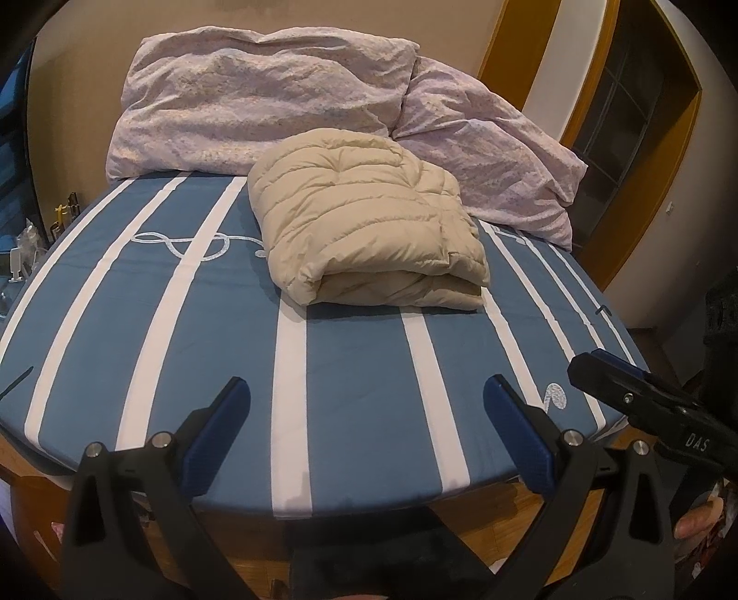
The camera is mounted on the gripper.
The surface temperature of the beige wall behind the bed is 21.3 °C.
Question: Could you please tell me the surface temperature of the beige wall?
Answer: 21.3 °C

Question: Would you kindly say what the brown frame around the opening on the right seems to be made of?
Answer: It seems to be made of wood.

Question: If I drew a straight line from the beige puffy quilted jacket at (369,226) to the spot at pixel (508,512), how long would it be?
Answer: 1.113m

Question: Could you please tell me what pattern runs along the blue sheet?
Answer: White stripes

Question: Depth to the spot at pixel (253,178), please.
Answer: 0.356m

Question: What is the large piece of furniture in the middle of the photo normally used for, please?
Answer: It is normally used for sleeping or resting on.

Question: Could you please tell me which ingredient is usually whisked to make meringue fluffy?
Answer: Egg whites

